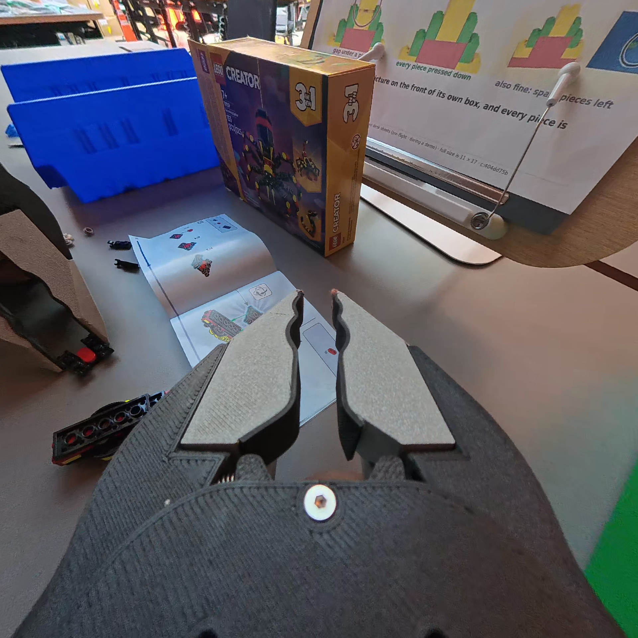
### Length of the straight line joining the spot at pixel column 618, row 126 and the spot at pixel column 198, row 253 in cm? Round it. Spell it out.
Thirty centimetres

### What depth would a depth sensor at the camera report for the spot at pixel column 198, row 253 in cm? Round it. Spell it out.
Twenty-four centimetres

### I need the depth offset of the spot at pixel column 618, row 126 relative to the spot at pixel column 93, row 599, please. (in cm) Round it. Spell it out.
Eleven centimetres

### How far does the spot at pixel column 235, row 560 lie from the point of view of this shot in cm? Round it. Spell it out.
Four centimetres

